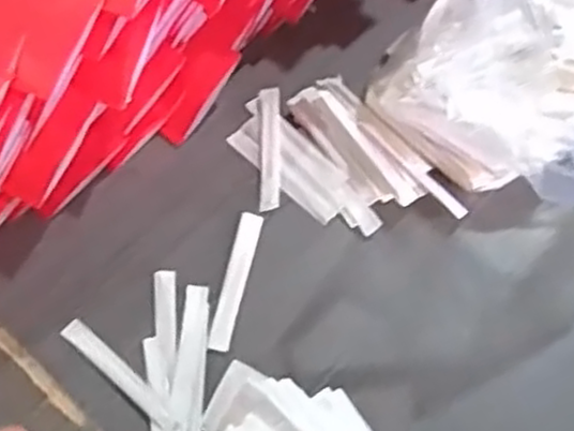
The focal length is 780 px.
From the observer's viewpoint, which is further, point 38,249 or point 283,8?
point 283,8

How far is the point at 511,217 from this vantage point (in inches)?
20.17

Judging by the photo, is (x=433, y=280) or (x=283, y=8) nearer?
(x=433, y=280)

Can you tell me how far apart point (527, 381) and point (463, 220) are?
4.27 inches

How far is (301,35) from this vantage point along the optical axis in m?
0.58

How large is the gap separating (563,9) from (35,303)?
1.241 ft

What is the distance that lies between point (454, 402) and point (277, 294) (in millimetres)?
123

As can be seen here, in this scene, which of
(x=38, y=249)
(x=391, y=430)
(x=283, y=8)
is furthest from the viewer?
(x=283, y=8)

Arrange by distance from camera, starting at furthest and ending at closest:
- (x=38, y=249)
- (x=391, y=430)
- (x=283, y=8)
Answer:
(x=283, y=8) → (x=38, y=249) → (x=391, y=430)

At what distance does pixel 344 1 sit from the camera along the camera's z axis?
591mm

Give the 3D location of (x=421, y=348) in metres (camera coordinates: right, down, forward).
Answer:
(0.081, 0.081, 0.473)

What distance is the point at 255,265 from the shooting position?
494 millimetres

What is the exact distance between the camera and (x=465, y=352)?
1.555 ft

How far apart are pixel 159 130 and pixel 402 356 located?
0.22 m

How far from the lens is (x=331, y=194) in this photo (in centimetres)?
51.1

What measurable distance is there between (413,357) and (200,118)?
0.22 m

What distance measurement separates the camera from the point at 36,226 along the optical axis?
0.50 meters

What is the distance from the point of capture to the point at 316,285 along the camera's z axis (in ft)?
1.60

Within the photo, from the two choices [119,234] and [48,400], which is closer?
[48,400]

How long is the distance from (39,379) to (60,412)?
25 mm

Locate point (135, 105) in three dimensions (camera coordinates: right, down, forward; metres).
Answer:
(-0.100, -0.072, 0.510)

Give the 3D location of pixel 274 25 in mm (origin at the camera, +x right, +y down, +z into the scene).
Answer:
(-9, -141, 577)

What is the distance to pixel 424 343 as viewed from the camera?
1.556 feet
